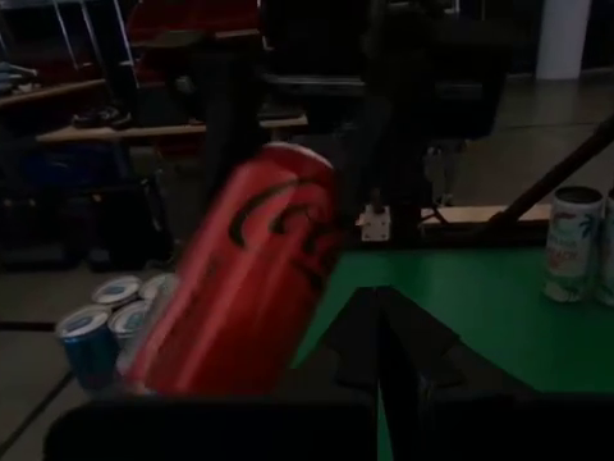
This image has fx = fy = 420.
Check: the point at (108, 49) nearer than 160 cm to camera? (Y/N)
N
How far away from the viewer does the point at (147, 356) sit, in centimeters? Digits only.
15.6
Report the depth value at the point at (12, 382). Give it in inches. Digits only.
68.7
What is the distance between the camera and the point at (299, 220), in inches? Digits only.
6.7
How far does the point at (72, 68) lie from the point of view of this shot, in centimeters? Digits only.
371.9
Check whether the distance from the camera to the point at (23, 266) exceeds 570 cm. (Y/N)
N
